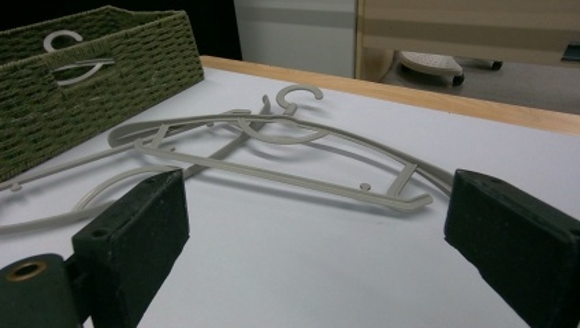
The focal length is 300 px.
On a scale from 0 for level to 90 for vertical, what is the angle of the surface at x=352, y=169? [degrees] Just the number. 0
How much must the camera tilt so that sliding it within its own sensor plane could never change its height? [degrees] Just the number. 51
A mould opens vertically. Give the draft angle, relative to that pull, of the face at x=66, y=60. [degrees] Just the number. 10
